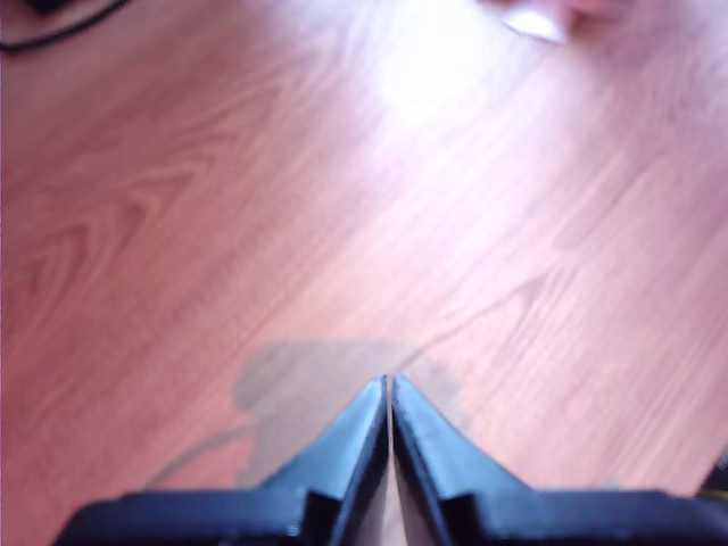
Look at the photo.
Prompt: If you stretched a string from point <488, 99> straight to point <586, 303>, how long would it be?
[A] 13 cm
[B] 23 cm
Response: A

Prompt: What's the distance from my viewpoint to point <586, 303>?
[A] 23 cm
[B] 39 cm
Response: A

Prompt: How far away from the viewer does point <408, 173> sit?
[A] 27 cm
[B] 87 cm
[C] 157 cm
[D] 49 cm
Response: A

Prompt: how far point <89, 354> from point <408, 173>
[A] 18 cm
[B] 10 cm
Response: A

